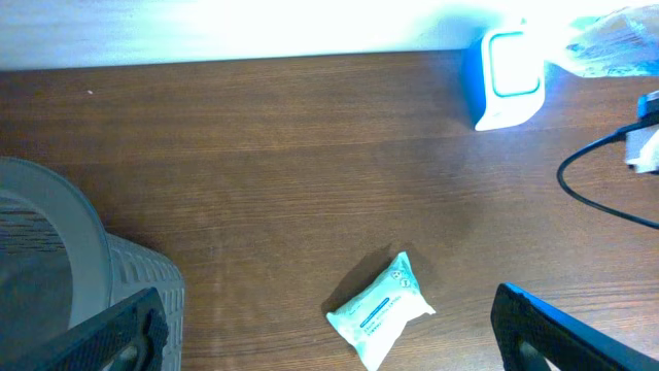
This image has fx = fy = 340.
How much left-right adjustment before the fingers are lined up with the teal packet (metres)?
right 0.047
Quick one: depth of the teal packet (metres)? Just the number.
0.416
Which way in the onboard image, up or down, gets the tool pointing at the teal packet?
down
